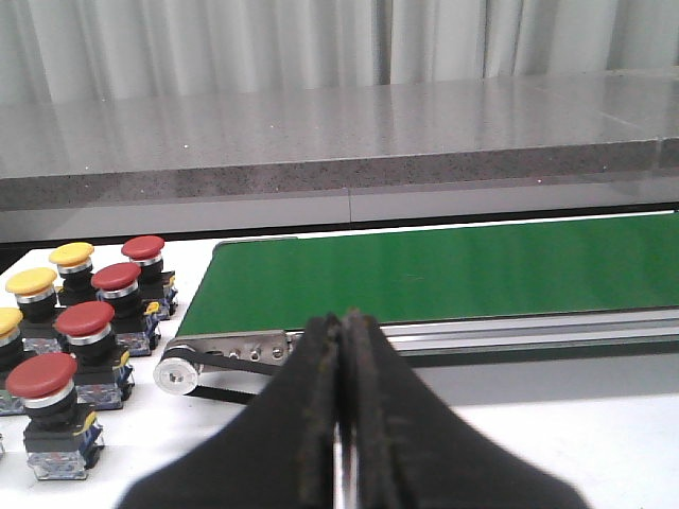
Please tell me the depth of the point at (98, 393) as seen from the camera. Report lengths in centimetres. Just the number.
38.3

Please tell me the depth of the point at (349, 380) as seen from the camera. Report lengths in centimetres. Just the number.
10.9

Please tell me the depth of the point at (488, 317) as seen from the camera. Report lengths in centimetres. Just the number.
34.8

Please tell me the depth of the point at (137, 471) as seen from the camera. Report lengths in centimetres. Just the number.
33.5

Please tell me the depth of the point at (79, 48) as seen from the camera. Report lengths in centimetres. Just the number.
113.3

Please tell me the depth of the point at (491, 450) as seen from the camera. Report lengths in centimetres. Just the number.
6.7

